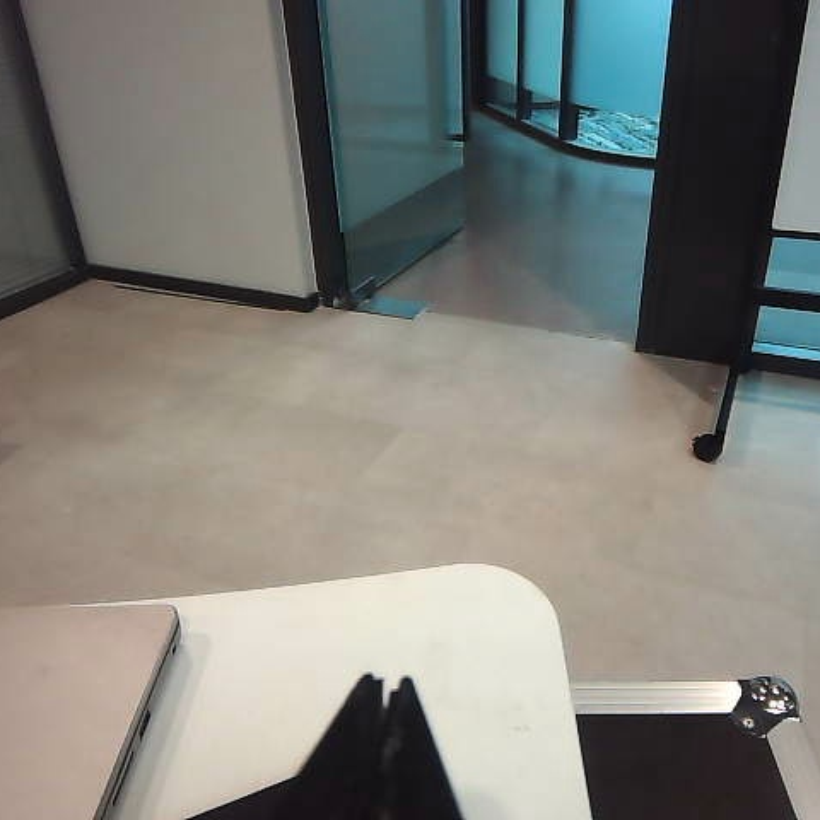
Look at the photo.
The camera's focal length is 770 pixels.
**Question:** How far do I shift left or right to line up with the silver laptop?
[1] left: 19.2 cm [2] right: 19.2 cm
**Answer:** 1

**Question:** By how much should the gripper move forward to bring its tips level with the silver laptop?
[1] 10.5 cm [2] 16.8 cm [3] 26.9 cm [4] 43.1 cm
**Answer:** 2

